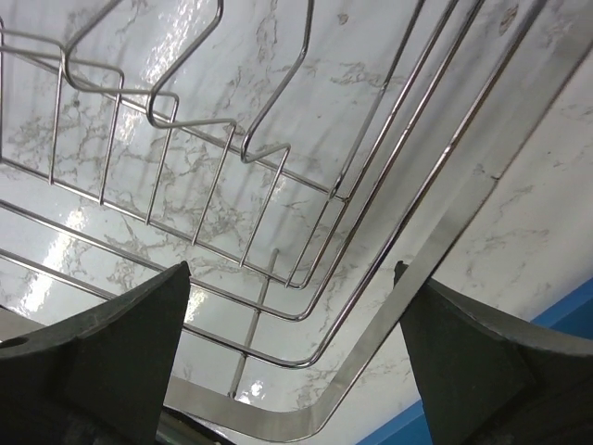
Question: How much left-right adjustment before the fingers are lined up with the rack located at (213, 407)?
1: 3.1 cm to the right
2: 3.1 cm to the left
Answer: 2

